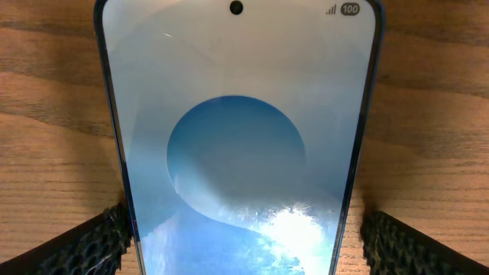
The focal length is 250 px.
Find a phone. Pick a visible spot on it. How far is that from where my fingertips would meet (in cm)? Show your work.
Where the fingertips would meet: at (243, 225), depth ~ 9.5 cm
Phone: at (238, 75), depth ~ 6.7 cm
Forward = object depth - fingertip depth = 6.7 - 9.5 = -2.8 cm
Right of the fingertips ~ -0.1 cm
Down from the fingertips ~ -5.1 cm
Straight-line distance = sqrt(forward**2 + right**2 + down**2) = sqrt((-2.8)**2 + (-0.1)**2 + (-5.1)**2) = 5.8 cm
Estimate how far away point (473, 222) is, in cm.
9.4
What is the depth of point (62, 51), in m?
0.07
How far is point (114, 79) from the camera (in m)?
0.07
